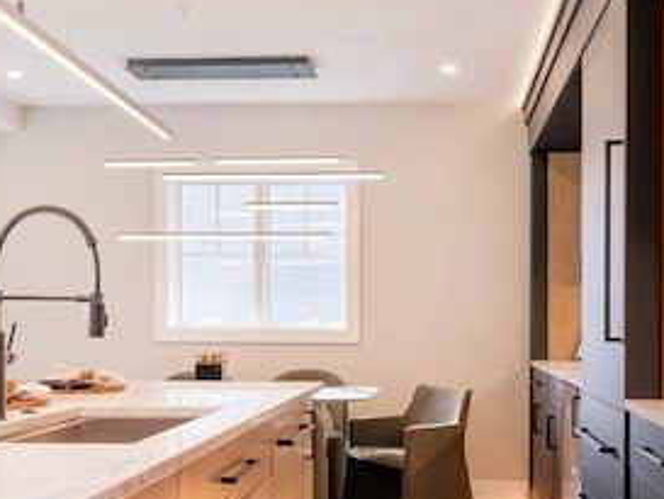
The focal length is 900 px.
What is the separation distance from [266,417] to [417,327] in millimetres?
3655

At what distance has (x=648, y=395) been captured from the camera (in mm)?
2577

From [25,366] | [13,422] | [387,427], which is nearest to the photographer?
[13,422]

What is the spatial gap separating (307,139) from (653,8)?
364 centimetres

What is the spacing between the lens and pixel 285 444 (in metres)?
2.79

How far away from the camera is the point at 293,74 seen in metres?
5.31

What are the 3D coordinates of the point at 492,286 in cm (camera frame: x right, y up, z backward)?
(106, -24, -584)

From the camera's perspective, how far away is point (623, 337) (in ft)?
8.64

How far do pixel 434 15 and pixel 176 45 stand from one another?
4.63 ft

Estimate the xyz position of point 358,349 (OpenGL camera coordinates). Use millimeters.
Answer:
(185, -669, -5962)

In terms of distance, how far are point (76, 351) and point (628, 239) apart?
455 cm

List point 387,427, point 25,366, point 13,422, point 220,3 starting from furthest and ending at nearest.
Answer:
1. point 25,366
2. point 387,427
3. point 220,3
4. point 13,422

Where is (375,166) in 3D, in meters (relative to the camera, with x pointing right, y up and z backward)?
(0.31, 0.54, -6.07)

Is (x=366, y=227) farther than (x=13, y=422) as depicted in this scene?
Yes

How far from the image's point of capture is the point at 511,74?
17.5ft

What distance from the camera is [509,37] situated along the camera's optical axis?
4.71 metres

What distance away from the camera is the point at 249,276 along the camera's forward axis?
625 centimetres

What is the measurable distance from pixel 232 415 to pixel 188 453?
62cm

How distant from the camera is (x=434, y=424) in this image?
4639mm

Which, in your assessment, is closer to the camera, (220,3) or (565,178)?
(220,3)

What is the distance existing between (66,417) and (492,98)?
4109 millimetres

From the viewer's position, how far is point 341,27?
4676mm
